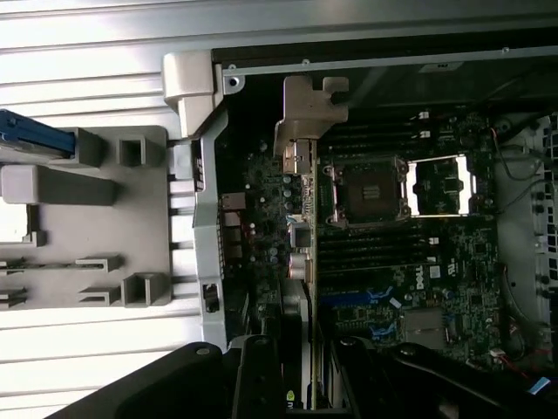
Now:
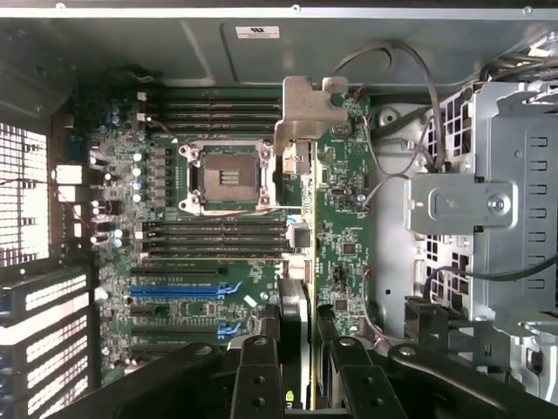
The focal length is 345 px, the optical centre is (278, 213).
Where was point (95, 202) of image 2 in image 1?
[252, 224]
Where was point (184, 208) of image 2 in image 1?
[330, 223]
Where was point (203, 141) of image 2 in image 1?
[344, 161]
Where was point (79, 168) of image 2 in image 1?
[243, 194]
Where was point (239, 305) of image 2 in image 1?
[385, 307]
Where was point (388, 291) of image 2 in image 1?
[513, 284]
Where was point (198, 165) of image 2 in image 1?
[341, 183]
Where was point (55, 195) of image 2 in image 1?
[223, 221]
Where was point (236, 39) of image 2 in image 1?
[414, 74]
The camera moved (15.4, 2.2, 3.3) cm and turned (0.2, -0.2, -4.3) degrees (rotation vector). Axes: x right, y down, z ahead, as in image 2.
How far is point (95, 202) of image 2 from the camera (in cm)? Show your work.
Match in image 1: (252, 224)
Lens distortion: small
With the camera's turn undone = (252, 224) rotated by (-0.2, 0.2, 4.3) degrees = (252, 223)
Shift in x = 252 - 95 = 157 px
Pixels from centre = 252 - 278 = -26 px
Depth = (focal length * move right - pixels from centre * move ahead) / shift = (345 * 15.4 - (-26) * 3.3) / 157 = (5313 - (-85.8)) / 157 = 5398.8 / 157 = 34.4 cm
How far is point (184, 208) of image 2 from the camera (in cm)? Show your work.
Match in image 1: (330, 223)
Lens distortion: small
With the camera's turn undone = (330, 223) rotated by (-0.2, 0.2, 4.3) degrees = (330, 228)
Shift in x = 330 - 184 = 146 px
Pixels from centre = 330 - 278 = 52 px
Depth = (focal length * move right - pixels from centre * move ahead) / shift = (345 * 15.4 - 52 * 3.3) / 146 = (5313 - 171.6) / 146 = 5141.4 / 146 = 35.2 cm
